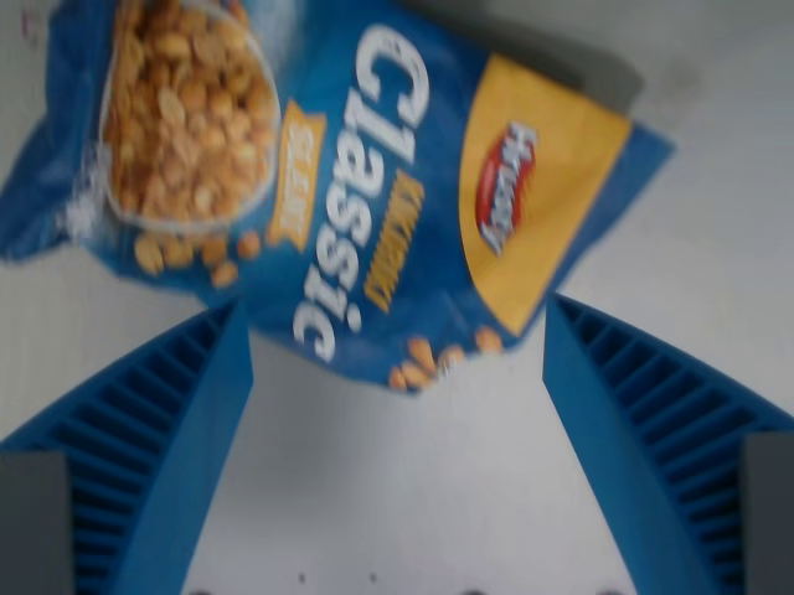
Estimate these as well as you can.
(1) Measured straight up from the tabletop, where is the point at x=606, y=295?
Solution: 0.0 cm.
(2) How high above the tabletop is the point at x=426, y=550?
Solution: 0.0 cm.
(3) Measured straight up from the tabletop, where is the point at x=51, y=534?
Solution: 22.9 cm.
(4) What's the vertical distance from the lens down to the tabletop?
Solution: 29.9 cm.
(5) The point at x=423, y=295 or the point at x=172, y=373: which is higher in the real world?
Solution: The point at x=172, y=373.
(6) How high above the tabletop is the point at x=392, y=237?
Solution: 1.9 cm.
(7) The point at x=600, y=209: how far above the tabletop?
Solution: 3.3 cm.
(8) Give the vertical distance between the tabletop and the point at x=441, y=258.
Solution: 2.6 cm.
